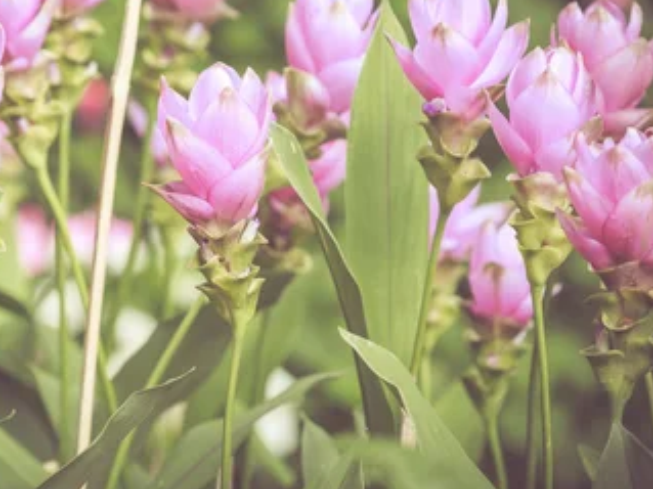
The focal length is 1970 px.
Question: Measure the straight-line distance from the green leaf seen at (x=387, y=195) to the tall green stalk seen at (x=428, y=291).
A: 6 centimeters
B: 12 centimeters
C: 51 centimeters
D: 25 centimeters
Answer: A

